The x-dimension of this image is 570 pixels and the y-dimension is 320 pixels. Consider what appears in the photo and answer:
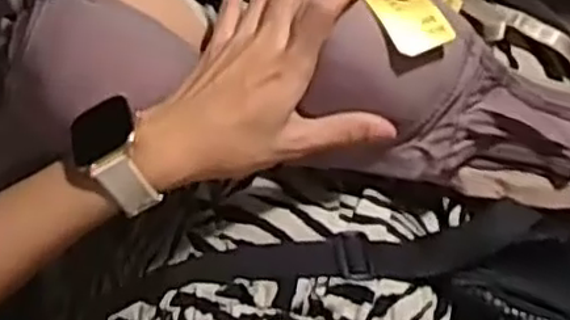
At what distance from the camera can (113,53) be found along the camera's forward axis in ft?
1.516

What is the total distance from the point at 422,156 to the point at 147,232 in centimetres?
17.2

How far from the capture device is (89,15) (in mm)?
462

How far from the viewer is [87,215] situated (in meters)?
0.428

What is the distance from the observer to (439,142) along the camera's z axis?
0.501 meters

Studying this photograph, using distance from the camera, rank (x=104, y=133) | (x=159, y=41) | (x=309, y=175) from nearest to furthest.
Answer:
(x=104, y=133) → (x=159, y=41) → (x=309, y=175)

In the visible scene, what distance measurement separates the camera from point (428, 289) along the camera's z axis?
0.488m

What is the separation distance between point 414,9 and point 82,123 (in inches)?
7.54

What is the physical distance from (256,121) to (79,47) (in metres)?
0.114

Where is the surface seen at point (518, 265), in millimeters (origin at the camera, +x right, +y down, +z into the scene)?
(143, 65, 532)

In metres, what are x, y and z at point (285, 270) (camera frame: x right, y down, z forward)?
(0.000, 0.061, 0.464)

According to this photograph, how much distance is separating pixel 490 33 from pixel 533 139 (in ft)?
0.250

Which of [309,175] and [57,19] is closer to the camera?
[57,19]

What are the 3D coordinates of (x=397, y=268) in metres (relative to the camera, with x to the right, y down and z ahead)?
(0.063, 0.061, 0.485)

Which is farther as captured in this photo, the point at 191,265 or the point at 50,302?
the point at 50,302

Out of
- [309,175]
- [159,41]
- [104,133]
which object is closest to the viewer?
[104,133]

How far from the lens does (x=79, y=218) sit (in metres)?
0.428

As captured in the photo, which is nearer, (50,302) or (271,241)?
(271,241)

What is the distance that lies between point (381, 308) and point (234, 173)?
0.111m

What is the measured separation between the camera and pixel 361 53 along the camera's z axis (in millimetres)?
453

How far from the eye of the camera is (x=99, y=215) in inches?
16.96

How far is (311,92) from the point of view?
45.8cm
